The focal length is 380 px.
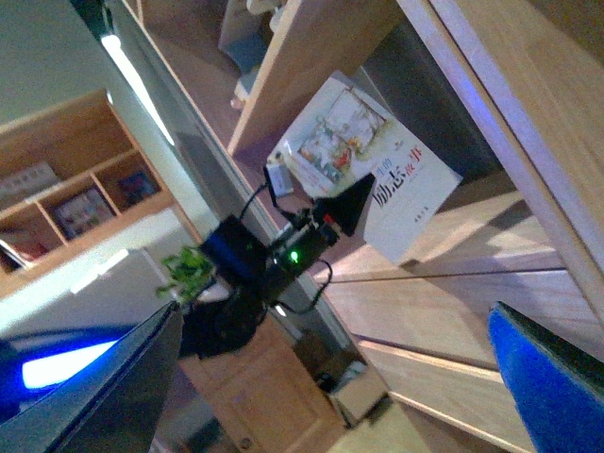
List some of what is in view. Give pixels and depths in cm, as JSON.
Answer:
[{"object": "booklet", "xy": [377, 165], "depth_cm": 46.0}]

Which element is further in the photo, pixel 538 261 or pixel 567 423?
pixel 538 261

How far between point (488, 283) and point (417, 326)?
0.196 meters

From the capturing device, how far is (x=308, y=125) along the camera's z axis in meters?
0.467

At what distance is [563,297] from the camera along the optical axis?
347 millimetres

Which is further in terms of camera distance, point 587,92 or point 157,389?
point 587,92

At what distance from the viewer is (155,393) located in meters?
0.085

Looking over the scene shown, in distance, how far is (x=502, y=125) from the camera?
0.938ft

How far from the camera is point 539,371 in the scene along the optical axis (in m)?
0.082

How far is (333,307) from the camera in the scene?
843mm

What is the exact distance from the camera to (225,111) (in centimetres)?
81.2

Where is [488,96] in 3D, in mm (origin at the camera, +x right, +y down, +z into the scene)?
(142, -103, 286)

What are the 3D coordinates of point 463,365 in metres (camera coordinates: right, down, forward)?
(0.236, 0.197, 0.546)

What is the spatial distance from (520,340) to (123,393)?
0.286 feet

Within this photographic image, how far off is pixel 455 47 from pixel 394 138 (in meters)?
0.177

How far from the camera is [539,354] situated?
8.1cm

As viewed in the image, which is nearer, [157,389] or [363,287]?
[157,389]
